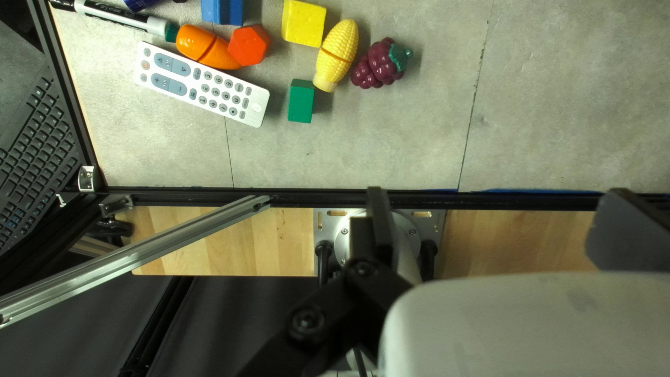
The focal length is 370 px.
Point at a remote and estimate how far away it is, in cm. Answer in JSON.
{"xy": [173, 75], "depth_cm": 41.7}
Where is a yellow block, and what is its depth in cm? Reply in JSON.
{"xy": [303, 16], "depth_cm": 38.2}
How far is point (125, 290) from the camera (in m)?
1.118
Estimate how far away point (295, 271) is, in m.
0.583
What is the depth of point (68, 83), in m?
0.441
